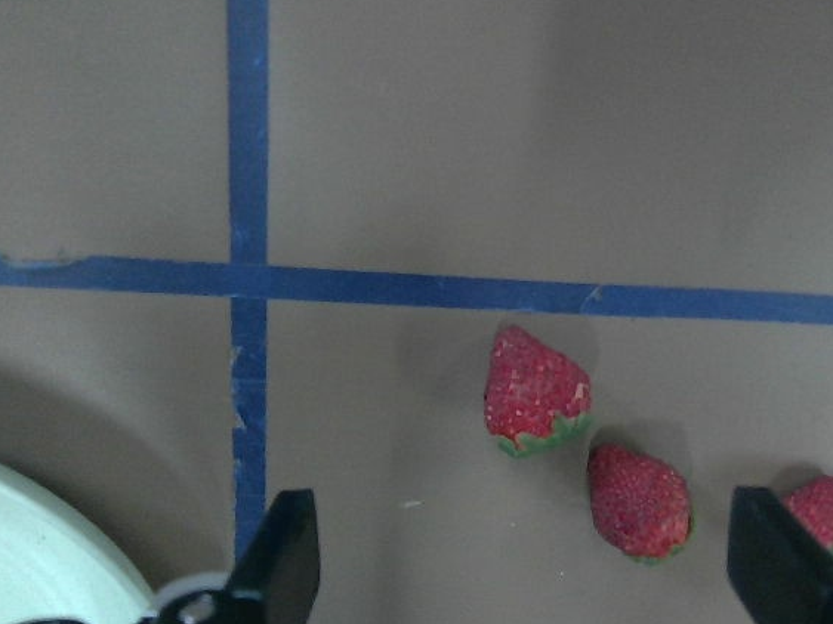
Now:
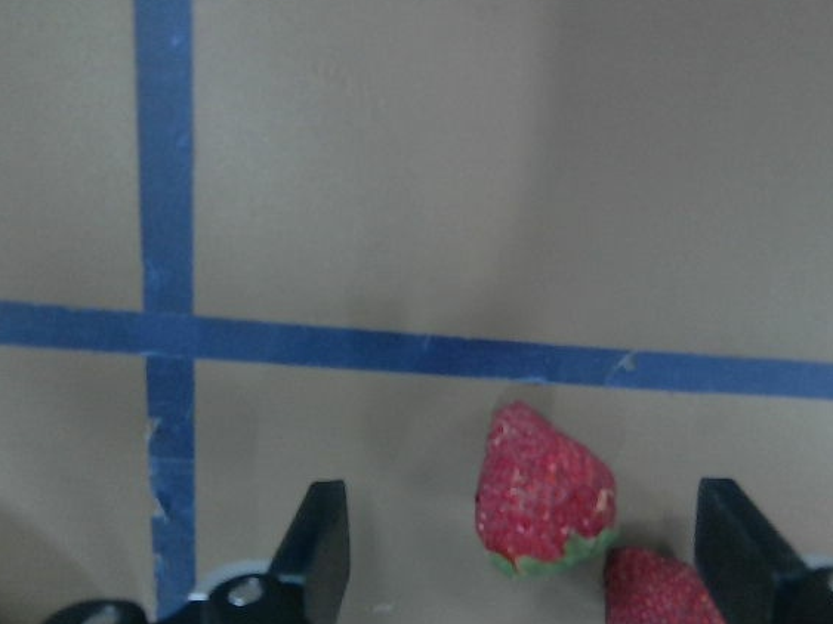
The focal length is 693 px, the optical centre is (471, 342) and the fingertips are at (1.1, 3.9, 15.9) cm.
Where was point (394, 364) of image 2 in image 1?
[418, 299]
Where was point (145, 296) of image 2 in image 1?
[232, 251]
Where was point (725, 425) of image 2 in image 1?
[676, 343]
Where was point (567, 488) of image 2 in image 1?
[552, 382]
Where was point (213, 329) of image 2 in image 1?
[282, 275]
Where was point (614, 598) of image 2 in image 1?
[595, 481]
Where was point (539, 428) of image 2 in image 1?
[530, 342]
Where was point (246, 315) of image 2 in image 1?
[306, 264]
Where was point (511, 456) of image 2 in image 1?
[509, 362]
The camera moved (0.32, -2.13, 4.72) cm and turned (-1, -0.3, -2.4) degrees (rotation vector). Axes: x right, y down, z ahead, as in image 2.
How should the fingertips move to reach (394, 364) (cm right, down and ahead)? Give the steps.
In image 1: (418, 299)
Lens distortion: small
Without the rotation = (418, 299) rotated by (1, 0.3, 2.4) degrees = (424, 285)
Disparity in y = 285 − 364 = -79 px
Pixels from centre = 285 − 342 = -57 px
Depth = (focal length × move down − pixels from centre × move ahead) ÷ disparity = (693 × (-2.13) − (-57) × 4.72) ÷ (-79) = (-1476.09 − (-269.04)) ÷ (-79) = -1207.05 ÷ (-79) = 15.3 cm
Right of the camera = (x − centre x) × depth ÷ focal length = (394 − 471) × 15.3 ÷ 693 = -1.7 cm
Down from the camera = (y − centre y) × depth ÷ focal length = (364 − 342) × 15.3 ÷ 693 = 0.5 cm
Offset = (right, down, depth) − fingertips = (-1.7, 0.5, 15.3) − (1.1, 3.9, 15.9) = (-2.8, -3.4, -0.6) cm
Is that point where the fingertips would close? no
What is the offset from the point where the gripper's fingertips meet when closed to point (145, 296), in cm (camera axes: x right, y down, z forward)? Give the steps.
In image 1: (232, 251)
Lens distortion: small
Without the rotation = (232, 251) rotated by (1, 0.3, 2.4) degrees = (240, 229)
Disparity in x = 240 − 145 = 95 px
Pixels from centre = 240 − 471 = -231 px
Depth = (focal length × move right − pixels from centre × move ahead) ÷ disparity = (693 × 0.32 − (-231) × 4.72) ÷ 95 = (221.76 − (-1090.32)) ÷ 95 = 1312.08 ÷ 95 = 13.8 cm
Right of the camera = (x − centre x) × depth ÷ focal length = (145 − 471) × 13.8 ÷ 693 = -6.5 cm
Down from the camera = (y − centre y) × depth ÷ focal length = (296 − 342) × 13.8 ÷ 693 = -0.9 cm
Offset = (right, down, depth) − fingertips = (-6.5, -0.9, 13.8) − (1.1, 3.9, 15.9) = (-7.6, -4.8, -2.1) cm
Is that point where the fingertips would close? no
